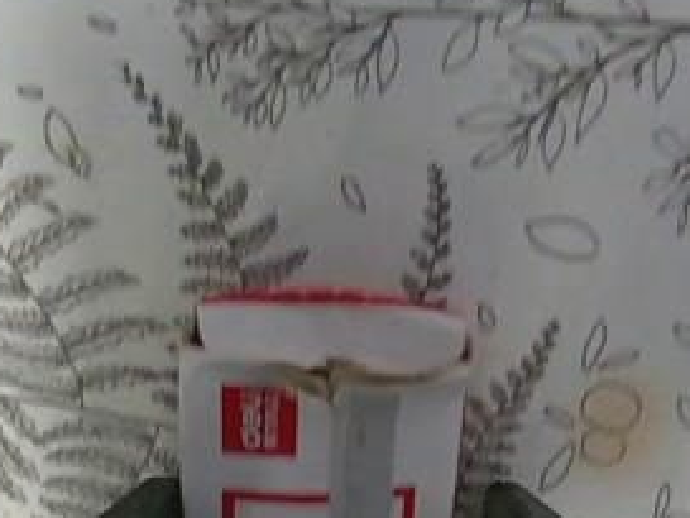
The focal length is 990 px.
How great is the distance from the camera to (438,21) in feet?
0.43

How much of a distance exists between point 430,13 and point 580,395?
57 millimetres

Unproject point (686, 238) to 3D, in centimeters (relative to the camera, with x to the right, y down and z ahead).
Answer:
(4.7, -0.3, 13.8)

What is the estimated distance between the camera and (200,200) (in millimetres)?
137

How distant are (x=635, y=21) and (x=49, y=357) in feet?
0.30

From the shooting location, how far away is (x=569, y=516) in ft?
0.49

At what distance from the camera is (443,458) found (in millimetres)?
132

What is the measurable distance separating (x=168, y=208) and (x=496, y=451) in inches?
2.33

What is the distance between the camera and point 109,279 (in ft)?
0.46

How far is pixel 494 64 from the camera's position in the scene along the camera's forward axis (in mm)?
132

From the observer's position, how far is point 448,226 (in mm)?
138

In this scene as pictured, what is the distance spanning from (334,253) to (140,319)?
0.097ft

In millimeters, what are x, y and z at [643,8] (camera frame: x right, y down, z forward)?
(38, -32, 131)

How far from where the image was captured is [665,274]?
0.14 m

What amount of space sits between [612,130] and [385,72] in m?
0.03

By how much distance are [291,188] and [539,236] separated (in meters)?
0.04

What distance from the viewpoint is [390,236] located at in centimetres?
13.8

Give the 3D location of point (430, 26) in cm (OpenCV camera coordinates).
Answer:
(1.1, -2.9, 13.1)
